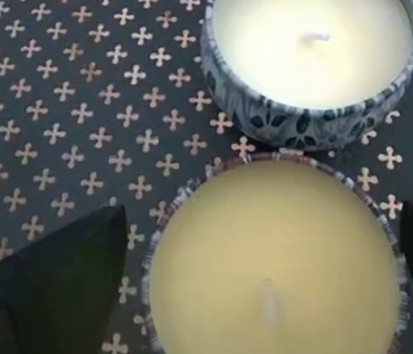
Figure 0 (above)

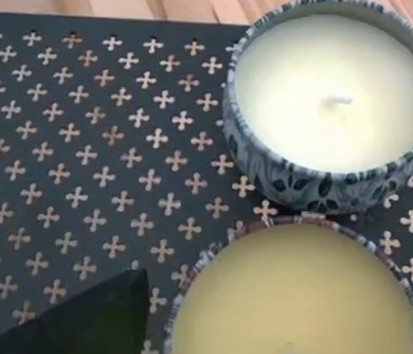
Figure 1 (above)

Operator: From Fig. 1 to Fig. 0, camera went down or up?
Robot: down
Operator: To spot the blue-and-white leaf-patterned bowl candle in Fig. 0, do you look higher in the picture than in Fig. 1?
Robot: yes
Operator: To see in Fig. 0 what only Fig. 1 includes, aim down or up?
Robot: up
